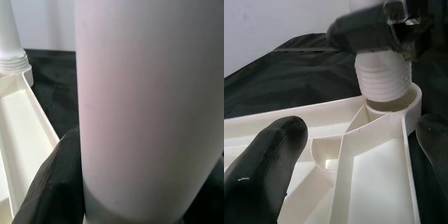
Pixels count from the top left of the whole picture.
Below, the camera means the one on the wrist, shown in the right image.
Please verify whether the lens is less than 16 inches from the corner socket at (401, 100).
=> yes
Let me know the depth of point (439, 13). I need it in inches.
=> The camera is 3.5 inches from point (439, 13).
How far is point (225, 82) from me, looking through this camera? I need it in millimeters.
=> I'd estimate 473 millimeters.
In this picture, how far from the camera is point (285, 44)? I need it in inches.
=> Depth: 22.6 inches.
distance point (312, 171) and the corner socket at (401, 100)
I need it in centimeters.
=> Somewhere around 10.5 centimeters.
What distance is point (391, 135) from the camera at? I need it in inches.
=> 7.0 inches or so.
